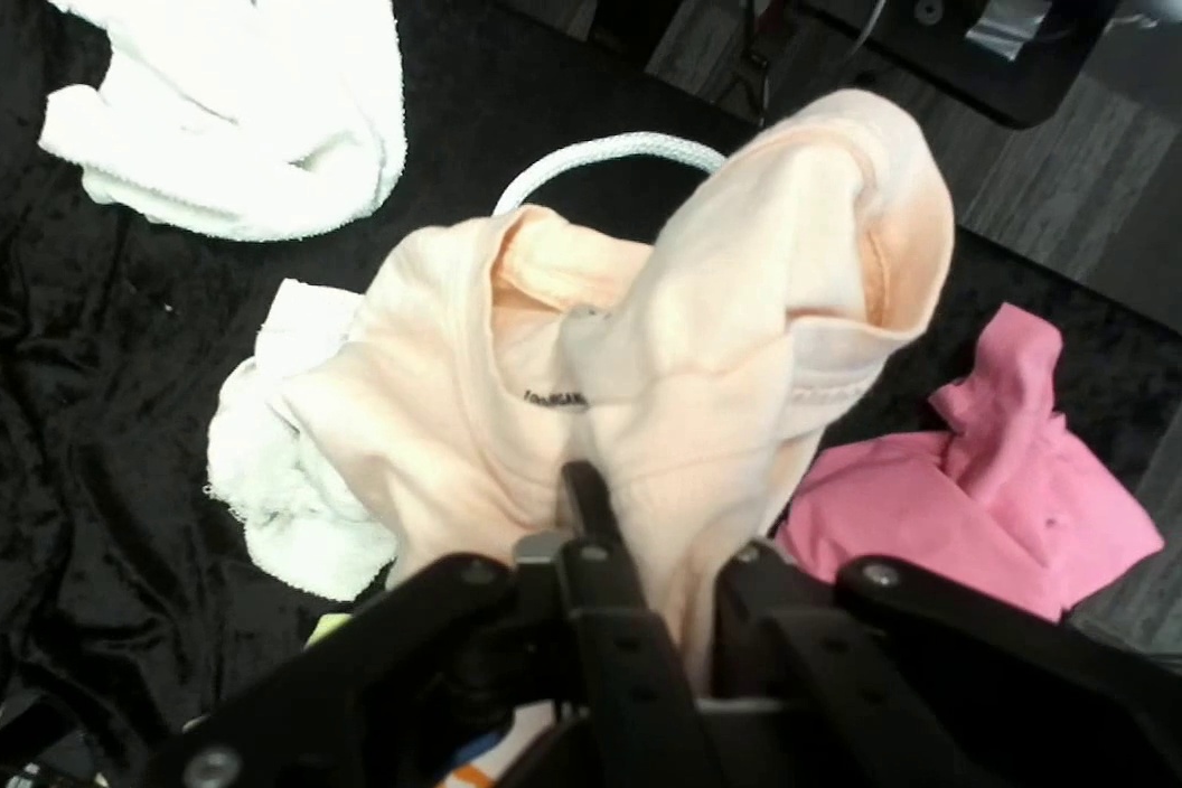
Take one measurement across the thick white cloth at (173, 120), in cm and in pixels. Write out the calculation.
True size ~ 22.6 cm
Edges: (45, 120), (403, 120)
Size in pixels = 403 - 45 = 358 px
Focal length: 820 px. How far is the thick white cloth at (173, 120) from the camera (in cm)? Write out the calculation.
Distance from the camera = focal length * true size / size in pixels = 820 * 22.6 / 358 = 51.8 cm
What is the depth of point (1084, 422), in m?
0.557
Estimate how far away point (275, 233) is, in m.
0.532
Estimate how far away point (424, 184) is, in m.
0.552
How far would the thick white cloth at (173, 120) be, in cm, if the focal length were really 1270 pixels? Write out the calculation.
Distance from the camera = focal length * true size / size in pixels = 1270 * 22.6 / 358 = 80.2 cm
